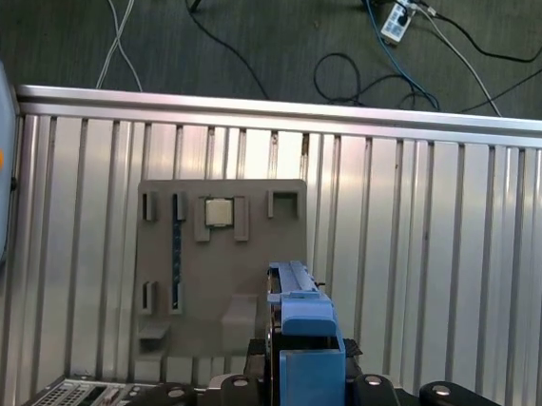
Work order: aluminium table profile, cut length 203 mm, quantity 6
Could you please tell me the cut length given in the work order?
203 mm
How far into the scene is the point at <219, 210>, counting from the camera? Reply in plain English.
Looks like 0.457 meters.
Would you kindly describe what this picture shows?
A robot's blue gripper is seen from above over a ribbed metal table holding a grey fixture with slots and small parts, with cables on the dark floor beyond.
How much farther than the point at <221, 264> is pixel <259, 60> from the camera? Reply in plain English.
The gap is 0.876 meters.
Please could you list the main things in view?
Blue gripper, grey fixture, small square part, ribbed metal table, cables, dark floor
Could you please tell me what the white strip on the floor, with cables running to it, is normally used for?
Supplying power to several plugs
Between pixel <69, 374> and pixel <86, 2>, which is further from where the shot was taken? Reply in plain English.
I'd go with pixel <86, 2>.
